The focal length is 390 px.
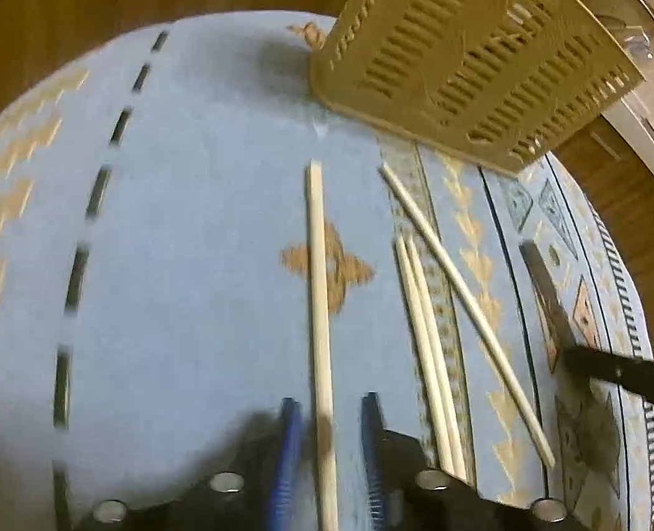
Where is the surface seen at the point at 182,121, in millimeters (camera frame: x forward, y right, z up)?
(173, -71, 73)

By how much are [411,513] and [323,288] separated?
10.6 centimetres

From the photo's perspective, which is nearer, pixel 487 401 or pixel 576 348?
pixel 487 401

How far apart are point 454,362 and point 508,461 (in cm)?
6.2

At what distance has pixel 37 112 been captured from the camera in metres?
0.14

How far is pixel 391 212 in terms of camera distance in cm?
20.0

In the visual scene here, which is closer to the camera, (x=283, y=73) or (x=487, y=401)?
(x=487, y=401)

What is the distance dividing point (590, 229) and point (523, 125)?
0.572 feet

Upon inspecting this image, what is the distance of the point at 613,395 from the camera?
23.2cm

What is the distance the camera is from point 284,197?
0.17 metres

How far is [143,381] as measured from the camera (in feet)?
0.38

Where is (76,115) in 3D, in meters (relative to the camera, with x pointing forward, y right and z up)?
(0.150, -0.122, 0.078)

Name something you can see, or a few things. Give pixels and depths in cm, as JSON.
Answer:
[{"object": "basket", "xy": [472, 69], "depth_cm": 19.0}, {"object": "pale wooden chopstick", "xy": [319, 307], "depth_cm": 15.7}, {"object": "blue patterned tablecloth", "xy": [178, 275], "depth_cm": 13.8}]

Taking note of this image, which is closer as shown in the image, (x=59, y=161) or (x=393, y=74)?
(x=59, y=161)

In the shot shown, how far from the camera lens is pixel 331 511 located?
119 mm

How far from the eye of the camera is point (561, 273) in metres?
0.26

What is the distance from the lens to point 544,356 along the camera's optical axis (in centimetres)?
20.7

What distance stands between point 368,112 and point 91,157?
0.518 ft
